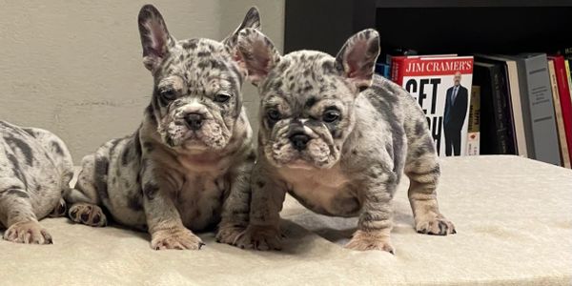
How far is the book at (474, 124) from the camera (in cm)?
335.2
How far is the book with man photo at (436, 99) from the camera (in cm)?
316.8
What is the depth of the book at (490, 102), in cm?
336.1
